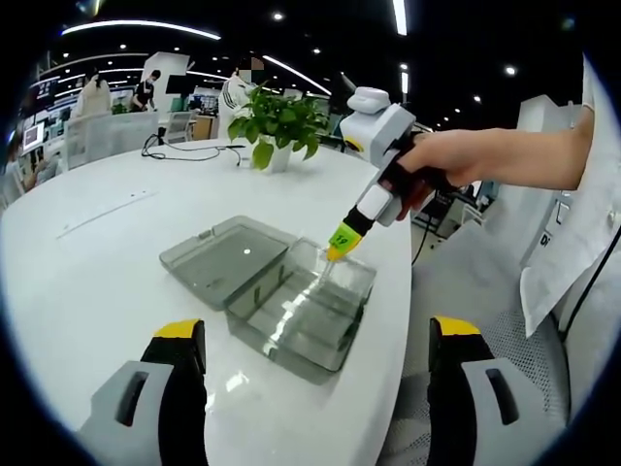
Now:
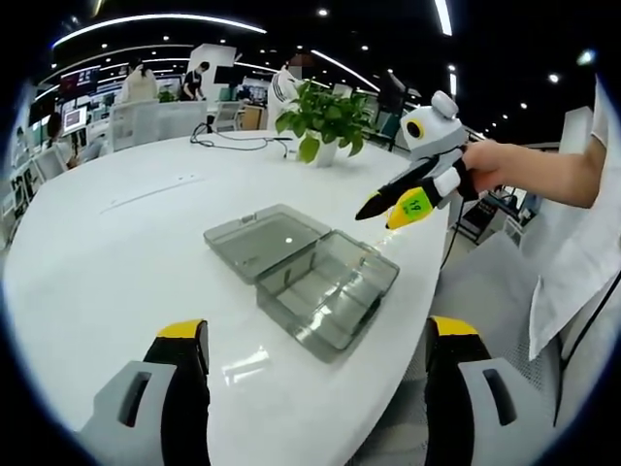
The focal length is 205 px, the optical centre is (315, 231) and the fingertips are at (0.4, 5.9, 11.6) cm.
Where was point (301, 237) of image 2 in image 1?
[265, 249]
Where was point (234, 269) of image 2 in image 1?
[198, 296]
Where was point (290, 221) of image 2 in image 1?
[251, 233]
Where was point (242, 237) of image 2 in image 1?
[201, 256]
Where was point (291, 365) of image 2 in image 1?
[278, 391]
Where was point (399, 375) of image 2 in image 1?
[396, 383]
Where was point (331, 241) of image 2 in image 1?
[298, 250]
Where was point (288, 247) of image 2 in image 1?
[251, 260]
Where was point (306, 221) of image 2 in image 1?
[267, 232]
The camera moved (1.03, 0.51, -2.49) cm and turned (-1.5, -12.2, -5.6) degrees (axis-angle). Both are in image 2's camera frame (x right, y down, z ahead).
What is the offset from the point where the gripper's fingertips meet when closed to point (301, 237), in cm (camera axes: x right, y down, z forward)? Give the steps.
In image 1: (265, 249)
Lens distortion: small
Corrected for the turn = (265, 249) rotated by (1.5, 12.2, 5.6) degrees = (308, 240)
Parallax in x = 308 − 301 = 7 px, too small to triangulate
Depth ≈ 30.9 cm
Right of the camera = (x − centre x) × depth ÷ focal length = (301 − 315) × 30.9 ÷ 205 = -2.1 cm
Down from the camera = (y − centre y) × depth ÷ focal length = (237 − 231) × 30.9 ÷ 205 = 0.9 cm
From the fingertips = (right, down, depth) − fingertips = (-2.1, 0.9, 30.9) − (0.4, 5.9, 11.6) = (-2.5, -5.0, 19.3) cm
Between the fingers? no
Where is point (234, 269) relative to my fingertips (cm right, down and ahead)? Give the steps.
In image 1: (198, 296)
Lens distortion: too large to triangulate
Depth ≈ 21.9 cm
Right of the camera ≈ -9.3 cm
Down from the camera ≈ 4.3 cm
From the fingertips = (right, down, depth) − fingertips = (-9.3, 4.3, 21.9) − (0.4, 5.9, 11.6) = (-9.7, -1.6, 10.3) cm
Between the fingers? no
